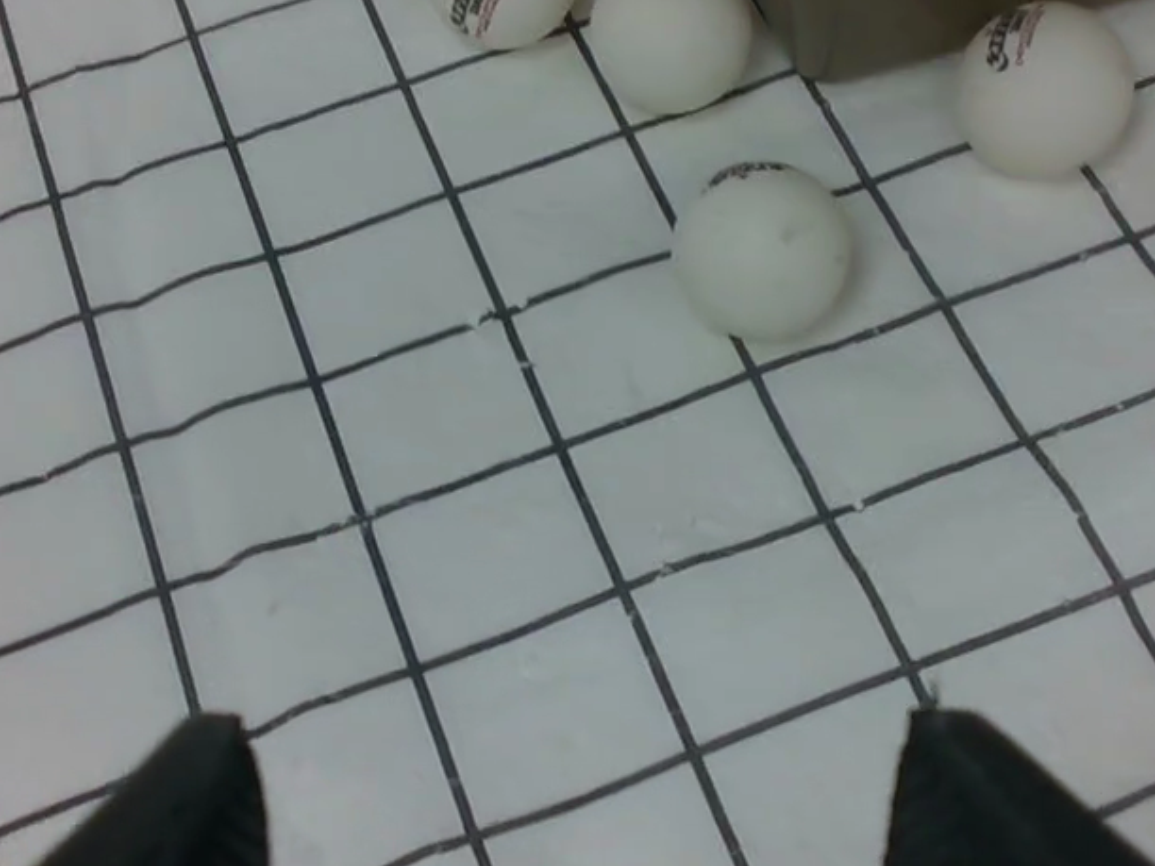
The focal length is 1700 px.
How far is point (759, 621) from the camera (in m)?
0.362
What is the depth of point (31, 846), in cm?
35.4
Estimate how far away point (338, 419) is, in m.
0.398
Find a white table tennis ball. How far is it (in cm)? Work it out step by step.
Position in the image: (759, 242)
Opposite edges: (703, 322), (822, 186)
Size in the image = √((822 - 703)² + (322 - 186)²) = 181 px
Real size ≈ 4.1 cm
Depth = focal length × real size / size in the image = 1700 × 4.1 / 181 = 38.5 cm
